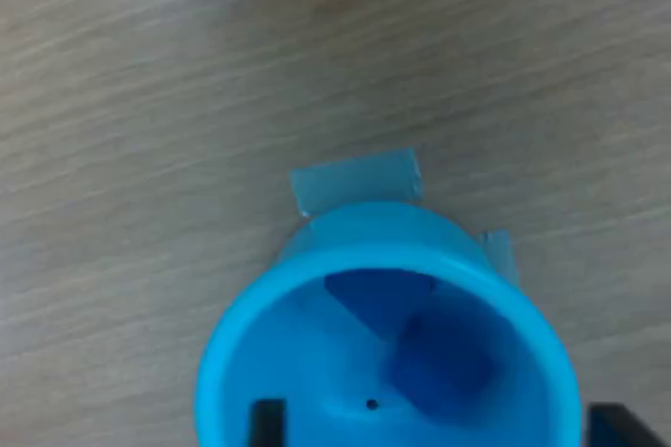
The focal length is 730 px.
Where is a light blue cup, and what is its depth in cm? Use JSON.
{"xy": [364, 389], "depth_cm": 26.8}
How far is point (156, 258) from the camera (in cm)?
27.2
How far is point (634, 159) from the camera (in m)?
0.24
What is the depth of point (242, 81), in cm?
25.1
